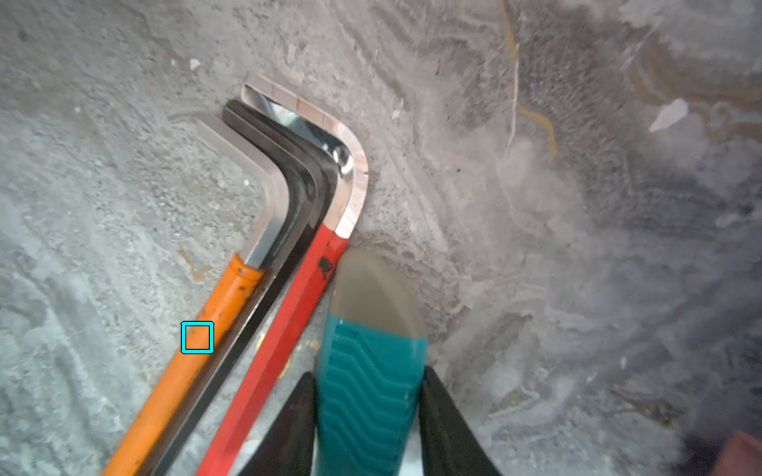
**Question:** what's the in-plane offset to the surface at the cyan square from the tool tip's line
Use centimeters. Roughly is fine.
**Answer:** left 6 centimeters / up 2 centimeters

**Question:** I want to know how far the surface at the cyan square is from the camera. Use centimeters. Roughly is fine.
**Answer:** 9 centimeters

